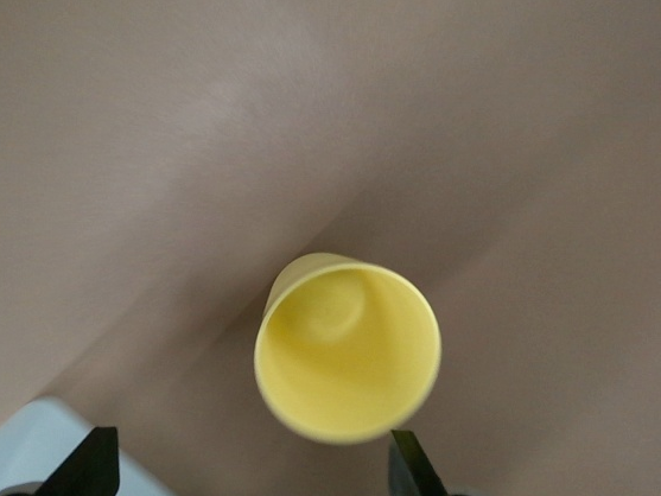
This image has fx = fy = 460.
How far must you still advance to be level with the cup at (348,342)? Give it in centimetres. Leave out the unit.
10.0
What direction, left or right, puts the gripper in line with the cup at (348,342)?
right
